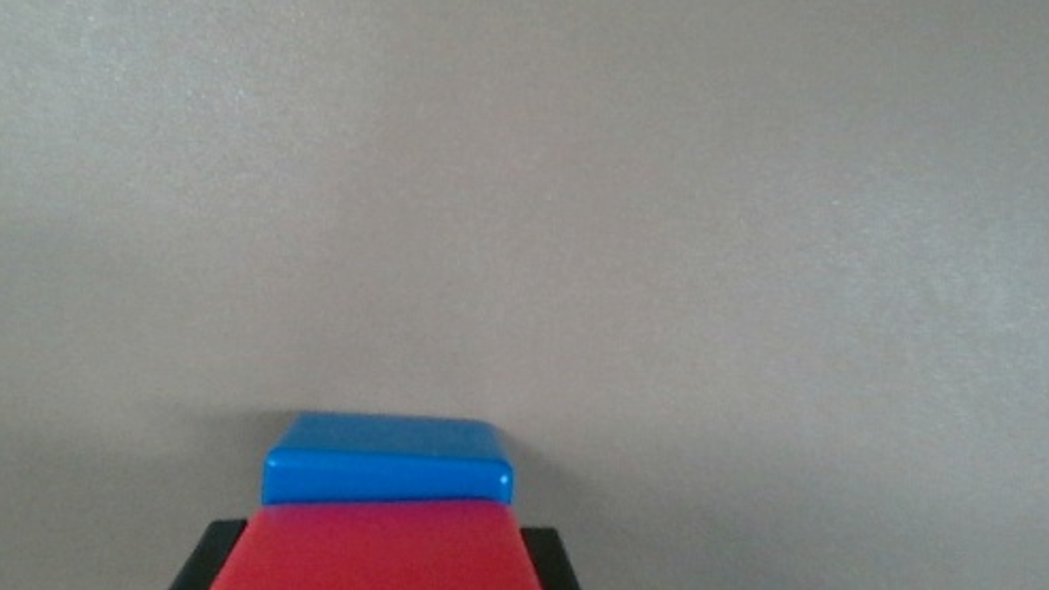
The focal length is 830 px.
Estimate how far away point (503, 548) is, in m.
0.14
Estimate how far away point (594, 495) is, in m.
0.21
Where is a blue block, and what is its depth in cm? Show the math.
Pixel: (335, 459)
Edge pixels: (267, 459), (505, 459)
Span in pixels = 505 - 267 = 238 px
Physical span ≈ 4.8 cm
Distance from the camera = focal length × physical span / span in pixels = 830 × 4.8 / 238 = 16.7 cm
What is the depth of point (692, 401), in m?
0.21
